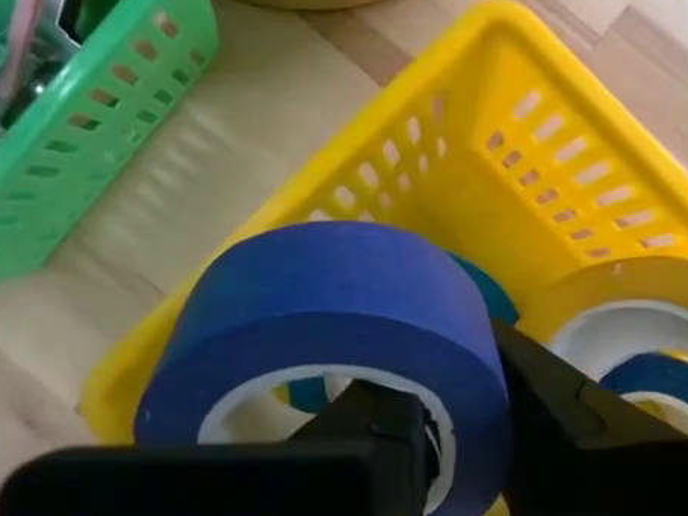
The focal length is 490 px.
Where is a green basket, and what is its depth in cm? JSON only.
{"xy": [27, 195], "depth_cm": 10.7}
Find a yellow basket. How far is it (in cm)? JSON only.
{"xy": [493, 158], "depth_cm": 14.2}
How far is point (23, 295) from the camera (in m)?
0.145
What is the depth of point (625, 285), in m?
0.095
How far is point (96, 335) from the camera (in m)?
0.146
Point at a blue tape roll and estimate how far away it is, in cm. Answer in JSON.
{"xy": [336, 297], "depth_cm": 6.5}
